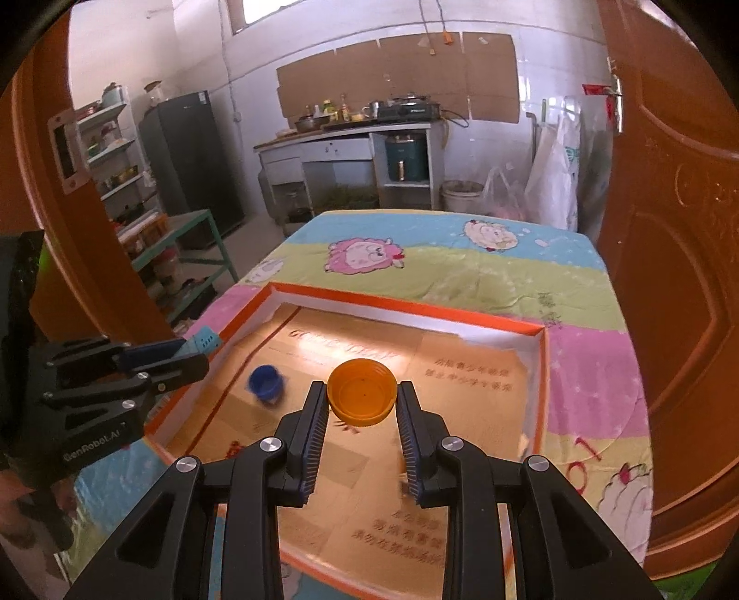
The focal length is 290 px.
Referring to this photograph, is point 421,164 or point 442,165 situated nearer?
point 421,164

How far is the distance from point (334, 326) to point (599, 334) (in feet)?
0.959

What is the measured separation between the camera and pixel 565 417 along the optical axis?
17.7cm

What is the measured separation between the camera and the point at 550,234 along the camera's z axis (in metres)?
0.391

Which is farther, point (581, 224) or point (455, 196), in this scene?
point (455, 196)

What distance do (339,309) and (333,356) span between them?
0.060m

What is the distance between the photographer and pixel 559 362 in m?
0.217

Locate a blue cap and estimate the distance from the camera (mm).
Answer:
(265, 382), 235 mm

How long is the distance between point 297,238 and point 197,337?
1.184ft

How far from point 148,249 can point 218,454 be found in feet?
4.552

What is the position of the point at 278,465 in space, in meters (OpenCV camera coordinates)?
(-0.024, 0.043, 0.071)

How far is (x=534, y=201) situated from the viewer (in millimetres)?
1093

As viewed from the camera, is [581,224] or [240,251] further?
[240,251]

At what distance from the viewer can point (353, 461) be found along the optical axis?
184mm

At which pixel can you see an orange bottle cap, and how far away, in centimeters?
[362, 393], 11.7 centimeters

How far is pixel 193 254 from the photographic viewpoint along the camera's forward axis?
7.290 feet

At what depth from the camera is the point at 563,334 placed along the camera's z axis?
9.40 inches

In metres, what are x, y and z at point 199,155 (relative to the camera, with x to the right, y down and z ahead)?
(-1.469, -1.432, 1.938)

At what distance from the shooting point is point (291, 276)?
15.58 inches
